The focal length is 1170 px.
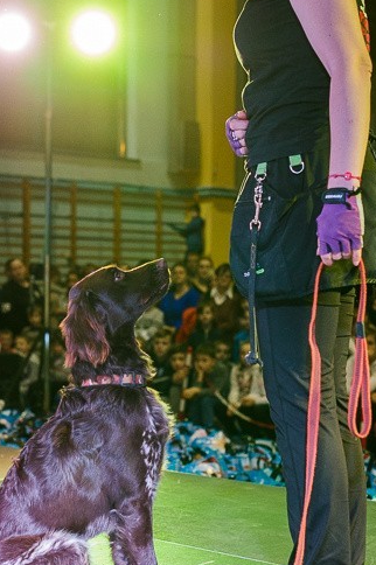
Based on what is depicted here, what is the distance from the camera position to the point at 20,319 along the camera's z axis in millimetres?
10841

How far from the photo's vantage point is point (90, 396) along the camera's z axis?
270 cm

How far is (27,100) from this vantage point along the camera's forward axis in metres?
13.6

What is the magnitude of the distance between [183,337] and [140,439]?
6.90 meters

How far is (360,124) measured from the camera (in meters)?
2.52

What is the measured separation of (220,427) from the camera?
8.16 meters

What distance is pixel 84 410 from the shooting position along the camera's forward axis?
106 inches

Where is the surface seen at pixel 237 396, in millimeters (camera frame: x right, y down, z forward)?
(347, 796, 8146)

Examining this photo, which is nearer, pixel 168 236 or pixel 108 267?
pixel 108 267

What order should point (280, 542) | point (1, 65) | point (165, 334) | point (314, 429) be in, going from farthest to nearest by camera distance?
1. point (1, 65)
2. point (165, 334)
3. point (280, 542)
4. point (314, 429)

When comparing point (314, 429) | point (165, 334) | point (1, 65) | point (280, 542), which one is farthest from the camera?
point (1, 65)

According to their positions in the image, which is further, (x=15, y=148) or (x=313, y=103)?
(x=15, y=148)

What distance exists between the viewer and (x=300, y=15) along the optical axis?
2.56 metres

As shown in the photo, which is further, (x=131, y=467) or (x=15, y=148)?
(x=15, y=148)

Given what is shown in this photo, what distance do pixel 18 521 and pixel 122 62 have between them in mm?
12217

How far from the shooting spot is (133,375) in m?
2.72

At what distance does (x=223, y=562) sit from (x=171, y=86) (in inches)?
459

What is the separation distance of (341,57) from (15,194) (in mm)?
11123

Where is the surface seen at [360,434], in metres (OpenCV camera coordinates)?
(0.43, 0.38, 2.93)

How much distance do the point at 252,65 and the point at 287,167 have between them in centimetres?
30

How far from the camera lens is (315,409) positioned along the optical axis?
2550 mm

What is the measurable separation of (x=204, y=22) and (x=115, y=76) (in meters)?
1.31

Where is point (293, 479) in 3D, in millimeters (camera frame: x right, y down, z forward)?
(238, 444, 2623)
